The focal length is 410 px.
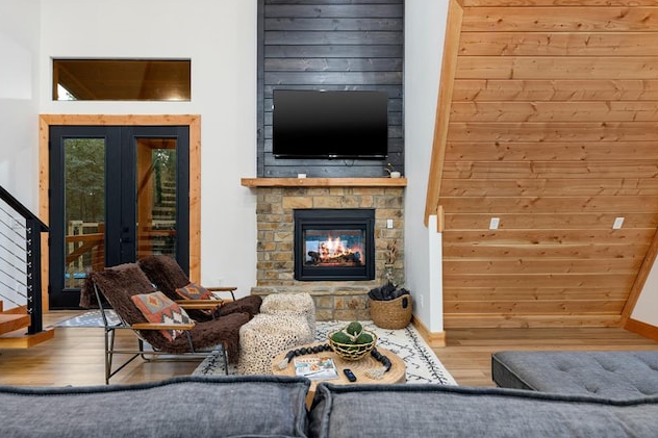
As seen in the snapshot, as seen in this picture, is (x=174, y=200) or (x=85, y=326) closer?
(x=85, y=326)

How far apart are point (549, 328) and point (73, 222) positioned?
18.5 ft

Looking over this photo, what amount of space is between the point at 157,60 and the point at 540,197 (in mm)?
4678

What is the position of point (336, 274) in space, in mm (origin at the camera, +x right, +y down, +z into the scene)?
(94, 664, 4937)

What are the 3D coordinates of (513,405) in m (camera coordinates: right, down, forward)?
(0.32, 0.32, 0.70)

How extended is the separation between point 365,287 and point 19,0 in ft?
17.0

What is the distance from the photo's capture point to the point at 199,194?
16.8ft

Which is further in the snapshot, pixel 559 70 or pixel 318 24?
pixel 318 24

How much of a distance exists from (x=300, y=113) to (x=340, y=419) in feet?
14.9

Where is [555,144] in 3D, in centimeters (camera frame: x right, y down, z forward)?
(175, -58, 317)

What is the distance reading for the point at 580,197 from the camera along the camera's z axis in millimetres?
3494

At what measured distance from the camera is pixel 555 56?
8.93 ft

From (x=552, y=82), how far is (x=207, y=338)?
2945mm

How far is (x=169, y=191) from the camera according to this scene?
17.0 feet

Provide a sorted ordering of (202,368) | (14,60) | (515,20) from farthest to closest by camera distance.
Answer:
1. (14,60)
2. (202,368)
3. (515,20)

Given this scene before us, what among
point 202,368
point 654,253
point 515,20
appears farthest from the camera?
point 654,253

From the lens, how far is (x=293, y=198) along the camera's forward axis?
4.89 meters

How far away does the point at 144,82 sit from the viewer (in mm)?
5180

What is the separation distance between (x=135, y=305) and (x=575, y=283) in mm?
3961

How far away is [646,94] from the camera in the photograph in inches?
113

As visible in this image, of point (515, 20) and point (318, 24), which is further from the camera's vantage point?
point (318, 24)

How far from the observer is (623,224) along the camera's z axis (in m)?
3.66

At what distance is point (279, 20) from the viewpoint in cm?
500
